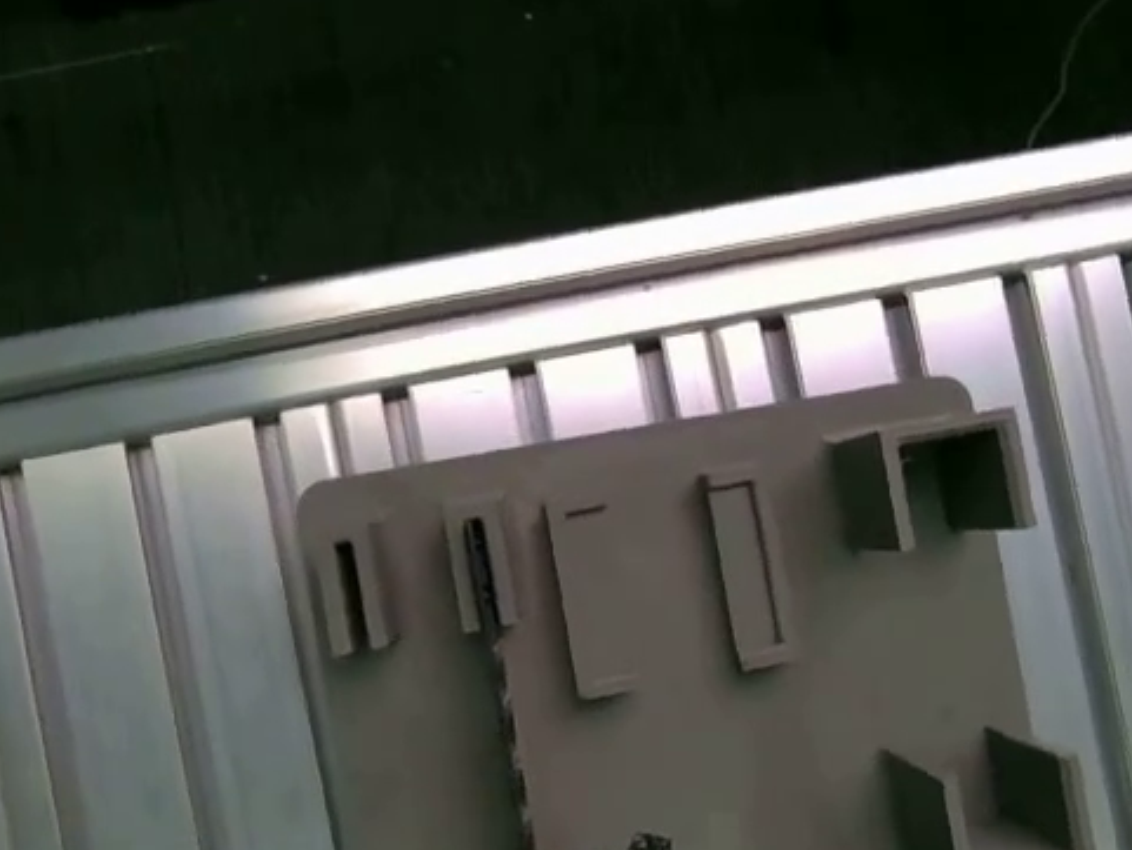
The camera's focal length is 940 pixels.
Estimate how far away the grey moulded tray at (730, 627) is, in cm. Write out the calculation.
Actual size ~ 21.2 cm
Opposite edges: (335, 814), (1024, 697)
Size in the image = sqrt((1024 - 335)**2 + (814 - 697)**2) = 699 px
Depth = focal length * actual size / size in the image = 940 * 21.2 / 699 = 28.5 cm
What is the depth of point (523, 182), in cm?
111.4
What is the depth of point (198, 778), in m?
0.277
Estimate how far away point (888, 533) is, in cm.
25.0
